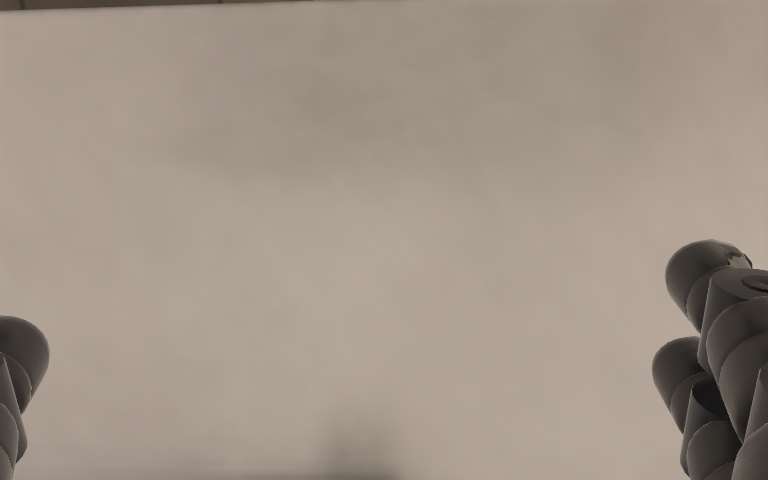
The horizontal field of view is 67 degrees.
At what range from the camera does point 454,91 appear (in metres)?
0.213

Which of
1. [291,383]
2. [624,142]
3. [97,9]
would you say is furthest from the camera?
[291,383]

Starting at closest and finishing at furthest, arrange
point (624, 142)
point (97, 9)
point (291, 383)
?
point (97, 9), point (624, 142), point (291, 383)

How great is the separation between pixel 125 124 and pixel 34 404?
0.132 m

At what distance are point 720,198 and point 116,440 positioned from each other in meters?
0.275

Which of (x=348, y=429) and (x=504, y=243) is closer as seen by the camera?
(x=504, y=243)

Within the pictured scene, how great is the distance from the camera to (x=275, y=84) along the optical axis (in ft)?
0.687

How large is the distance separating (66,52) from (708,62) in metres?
0.230

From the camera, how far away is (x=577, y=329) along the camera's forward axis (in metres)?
0.248

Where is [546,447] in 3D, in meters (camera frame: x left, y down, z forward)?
(-0.075, 0.096, 0.269)

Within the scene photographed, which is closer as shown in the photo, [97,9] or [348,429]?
[97,9]

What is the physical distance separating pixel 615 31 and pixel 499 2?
1.71 inches

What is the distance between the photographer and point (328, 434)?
262 mm

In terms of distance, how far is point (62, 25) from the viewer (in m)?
0.200

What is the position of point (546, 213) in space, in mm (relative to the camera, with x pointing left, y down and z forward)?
(-64, -10, 230)

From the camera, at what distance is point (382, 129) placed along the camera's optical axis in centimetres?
21.6

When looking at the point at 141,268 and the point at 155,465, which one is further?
the point at 155,465

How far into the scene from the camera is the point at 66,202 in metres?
0.221

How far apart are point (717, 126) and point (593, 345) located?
10.0 centimetres

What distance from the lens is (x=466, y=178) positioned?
0.734 ft

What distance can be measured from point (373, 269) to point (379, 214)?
23 millimetres

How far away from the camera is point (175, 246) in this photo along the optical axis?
0.229 metres

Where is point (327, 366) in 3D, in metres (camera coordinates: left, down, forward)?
(0.024, 0.054, 0.250)
